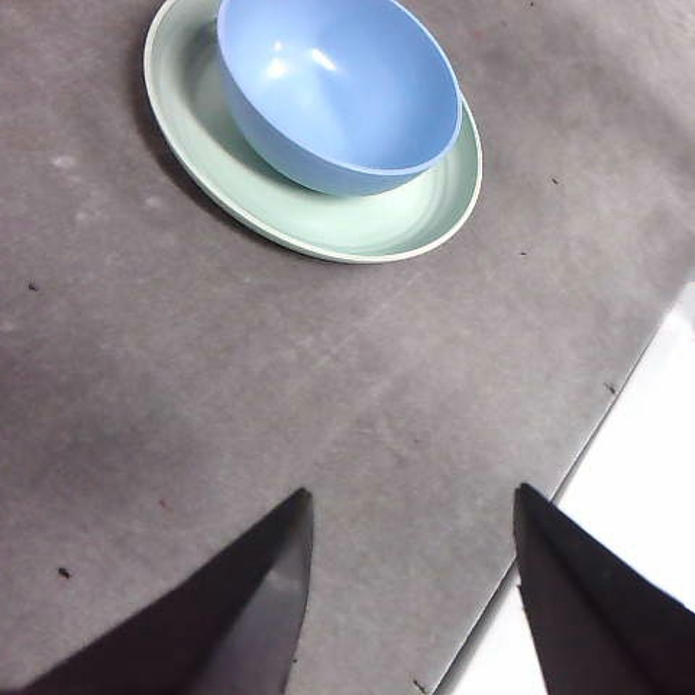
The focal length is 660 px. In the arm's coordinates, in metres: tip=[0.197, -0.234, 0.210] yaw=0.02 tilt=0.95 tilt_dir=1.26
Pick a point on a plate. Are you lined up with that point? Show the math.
Plate: at (375, 226)
Going straight down, the gripper lands at: (236, 628)
Gap right in the image ≈ 0.049 m
Gap up in the image ≈ 0.219 m
Image right, in the arm's axes = (cos(yaw), sin(yaw)) = (cos(0.02), sin(0.02)) = (1.000, 0.020)
Image up, in the arm's axes = (-sin(yaw), cos(yaw)) = (-0.020, 1.000)
Move = gap right · image right + gap up · image up = 0.049 · (1.000, 0.020) + 0.219 · (-0.020, 1.000) = (0.045, 0.220) m
Goal = tip + move = (0.197, -0.234) + (0.045, 0.220) = (0.242, -0.014) m
Distance to move = √(0.045² + 0.220²) = 0.225 m
Lined up (within 0.02 m)? 0.225 ≥ 0.02, so no
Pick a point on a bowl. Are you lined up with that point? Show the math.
Bowl: at (336, 90)
Going straight down, the gripper lands at: (236, 628)
Gap right in the image ≈ 0.017 m
Gap up in the image ≈ 0.309 m
Image right, in the arm's axes = (cos(yaw), sin(yaw)) = (cos(0.02), sin(0.02)) = (1.000, 0.020)
Image up, in the arm's axes = (-sin(yaw), cos(yaw)) = (-0.020, 1.000)
Move = gap right · image right + gap up · image up = 0.017 · (1.000, 0.020) + 0.309 · (-0.020, 1.000) = (0.011, 0.309) m
Goal = tip + move = (0.197, -0.234) + (0.011, 0.309) = (0.208, 0.075) m
Distance to move = √(0.011² + 0.309²) = 0.309 m
Lined up (within 0.02 m)? 0.309 ≥ 0.02, so no
